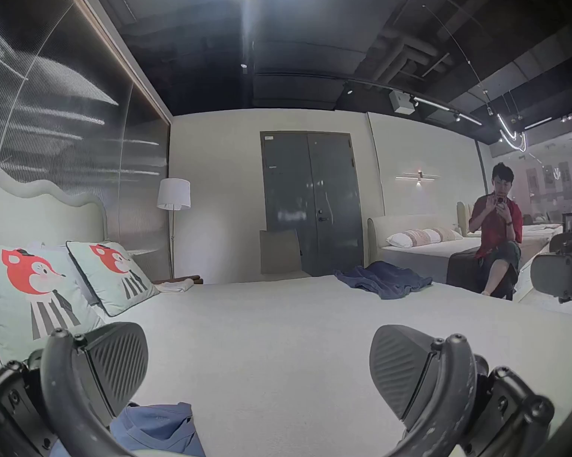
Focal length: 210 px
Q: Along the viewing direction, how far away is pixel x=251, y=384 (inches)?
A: 13.3 in
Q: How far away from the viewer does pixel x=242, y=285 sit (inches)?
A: 46.4 in
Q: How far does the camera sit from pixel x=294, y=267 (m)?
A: 1.927 m
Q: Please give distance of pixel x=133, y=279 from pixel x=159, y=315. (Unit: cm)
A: 29.6 cm
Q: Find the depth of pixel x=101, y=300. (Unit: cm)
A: 59.6 cm
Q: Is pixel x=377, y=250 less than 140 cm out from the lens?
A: nope
